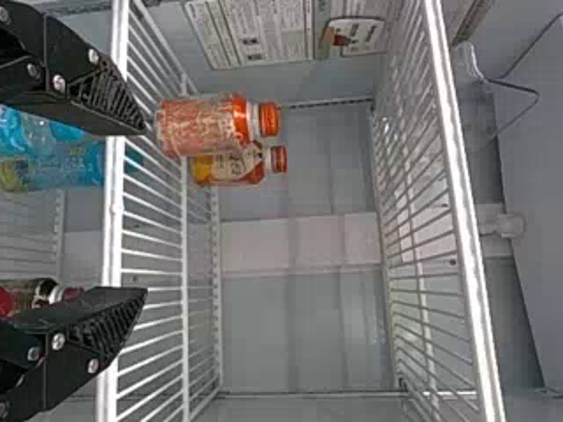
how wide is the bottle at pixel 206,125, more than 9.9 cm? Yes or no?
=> no
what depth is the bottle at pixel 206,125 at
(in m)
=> 0.398 m
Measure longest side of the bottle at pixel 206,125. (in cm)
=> 13.0 cm
